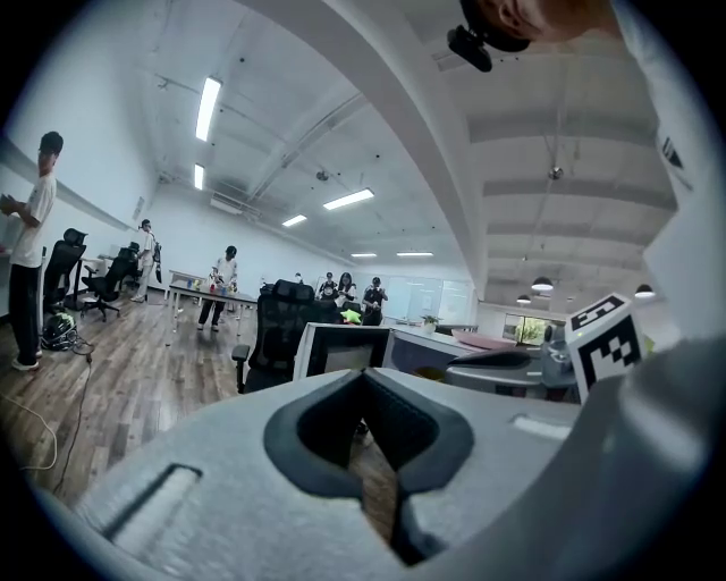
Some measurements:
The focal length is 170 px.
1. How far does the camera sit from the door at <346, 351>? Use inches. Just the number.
19.5
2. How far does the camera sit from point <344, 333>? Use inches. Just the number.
18.3
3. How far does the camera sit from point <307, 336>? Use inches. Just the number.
15.7
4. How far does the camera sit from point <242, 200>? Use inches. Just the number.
150.7
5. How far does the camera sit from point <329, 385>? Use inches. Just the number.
3.3
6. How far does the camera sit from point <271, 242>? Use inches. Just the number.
189.4
